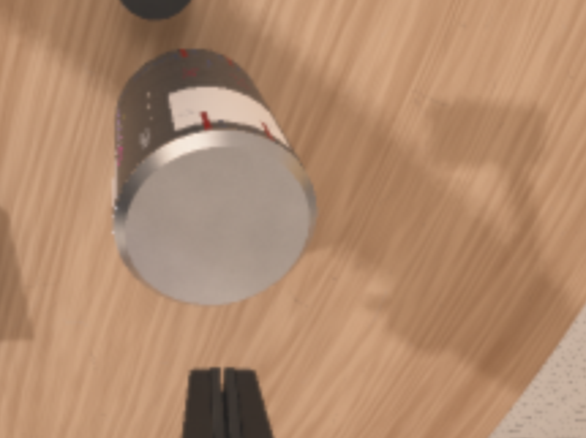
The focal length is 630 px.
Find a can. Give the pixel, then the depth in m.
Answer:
(205, 183), 0.211 m

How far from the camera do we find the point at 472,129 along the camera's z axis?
35.9cm

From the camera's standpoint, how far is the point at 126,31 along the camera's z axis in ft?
0.93

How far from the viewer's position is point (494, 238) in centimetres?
40.6

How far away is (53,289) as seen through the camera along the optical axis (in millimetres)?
346

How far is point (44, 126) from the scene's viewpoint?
29.6cm

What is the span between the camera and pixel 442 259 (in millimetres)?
404

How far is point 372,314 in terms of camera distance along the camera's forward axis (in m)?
0.41
